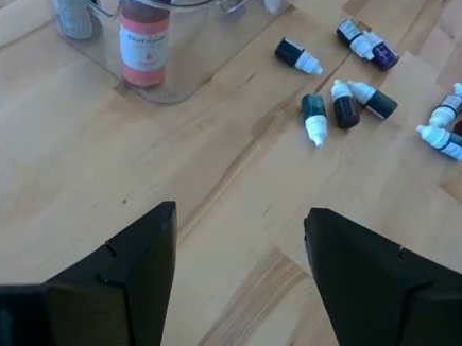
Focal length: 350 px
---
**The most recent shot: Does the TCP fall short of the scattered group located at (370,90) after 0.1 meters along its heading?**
Yep.

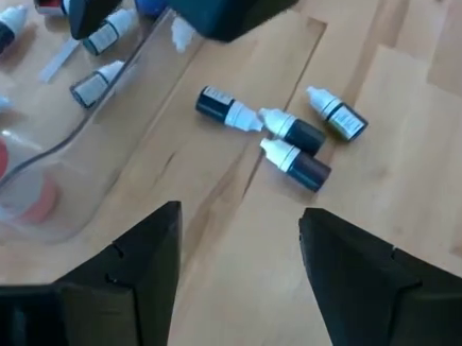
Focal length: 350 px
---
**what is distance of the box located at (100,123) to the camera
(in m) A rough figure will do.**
0.24

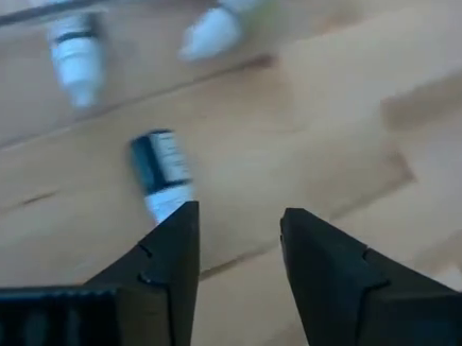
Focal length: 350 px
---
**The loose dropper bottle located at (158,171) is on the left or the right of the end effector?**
left

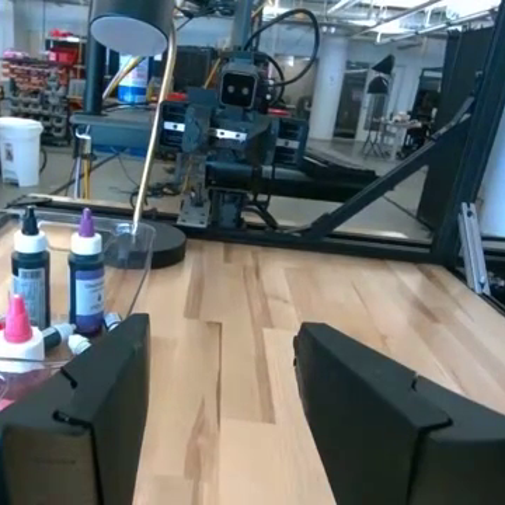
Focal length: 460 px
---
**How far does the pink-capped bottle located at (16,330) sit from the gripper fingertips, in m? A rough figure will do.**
0.17

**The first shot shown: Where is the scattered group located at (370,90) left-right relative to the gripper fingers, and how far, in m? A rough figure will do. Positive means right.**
+0.13

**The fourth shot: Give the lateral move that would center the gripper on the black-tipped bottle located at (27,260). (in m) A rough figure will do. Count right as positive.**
-0.13

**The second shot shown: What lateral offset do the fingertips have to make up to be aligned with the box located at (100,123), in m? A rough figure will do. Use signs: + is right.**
-0.09

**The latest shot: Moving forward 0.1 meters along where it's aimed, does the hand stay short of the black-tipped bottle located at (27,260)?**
Yep.

